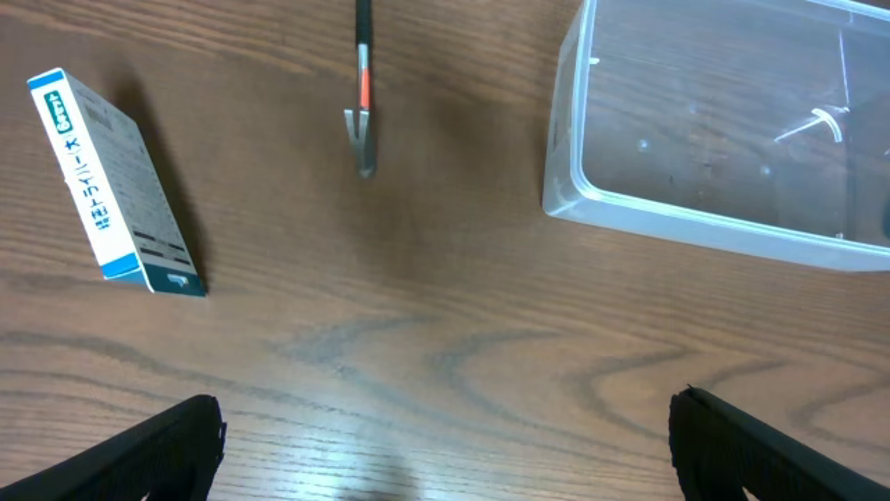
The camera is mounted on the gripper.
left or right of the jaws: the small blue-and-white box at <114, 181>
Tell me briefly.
It's left for the small blue-and-white box at <114, 181>.
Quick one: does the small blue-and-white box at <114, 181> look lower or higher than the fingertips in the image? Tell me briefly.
The small blue-and-white box at <114, 181> is higher in the image.
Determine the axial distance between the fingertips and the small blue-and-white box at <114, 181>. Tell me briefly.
Around 0.189 metres forward.
